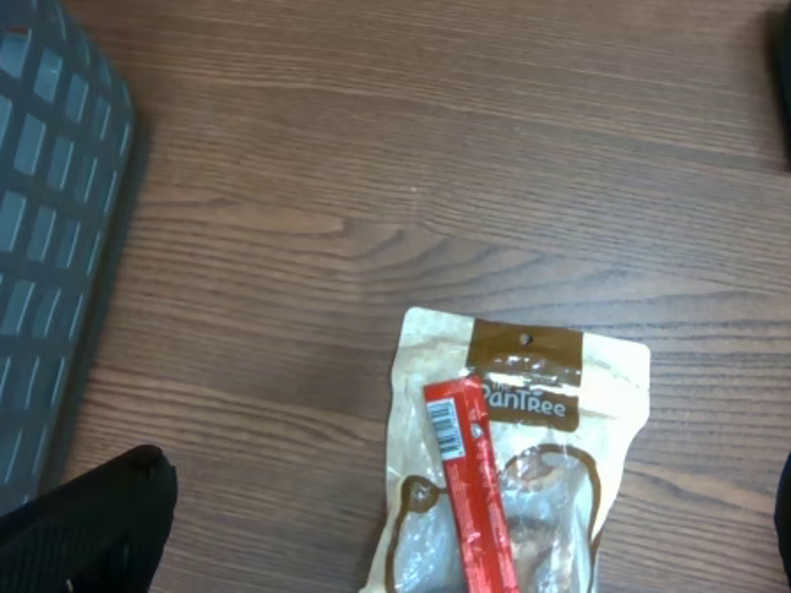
Drag the beige snack bag at (565, 378) horizontally toward the nearest side edge of the frame. Which of its sides is at the back, right or left? left
If the beige snack bag at (565, 378) were pushed to the right in the image, would it end up nearer the photo's centre? no
